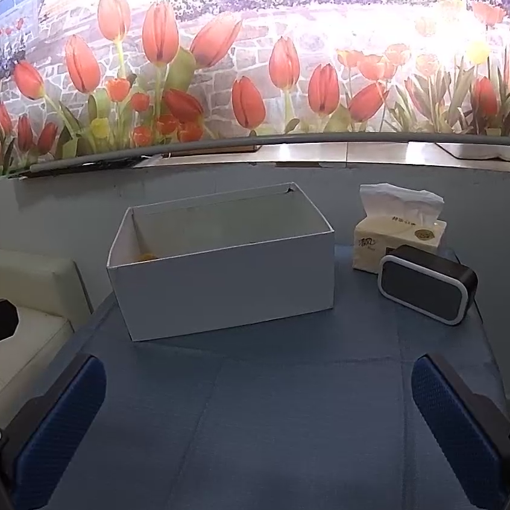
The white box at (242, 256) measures 28 cm across.
